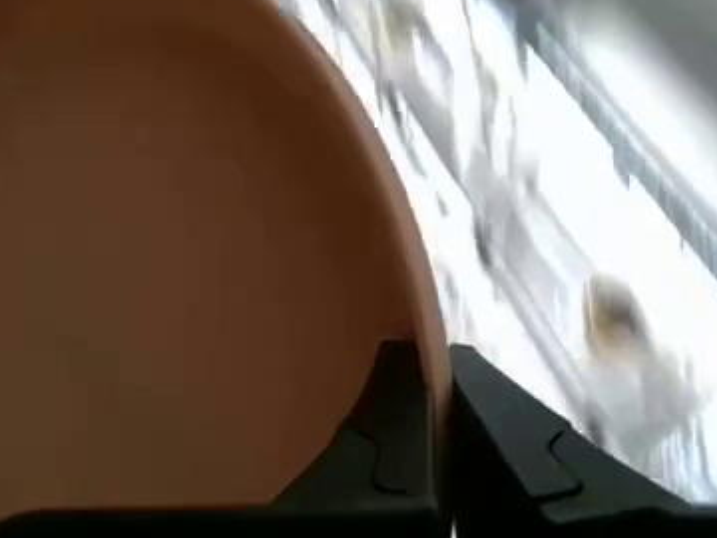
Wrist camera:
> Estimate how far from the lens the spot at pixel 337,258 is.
12.8 centimetres
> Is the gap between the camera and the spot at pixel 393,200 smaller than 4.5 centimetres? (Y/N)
N
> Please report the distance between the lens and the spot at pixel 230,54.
13.3 centimetres
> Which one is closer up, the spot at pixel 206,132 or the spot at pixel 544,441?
the spot at pixel 544,441
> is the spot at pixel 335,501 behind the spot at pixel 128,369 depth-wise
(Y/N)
N
